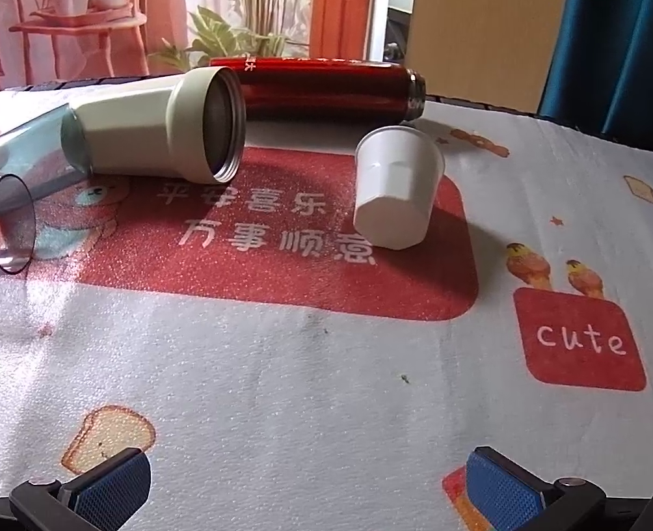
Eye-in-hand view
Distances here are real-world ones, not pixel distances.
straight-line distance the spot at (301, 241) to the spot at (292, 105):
164mm
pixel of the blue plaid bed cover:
no blue plaid bed cover in this image
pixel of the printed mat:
(266, 377)
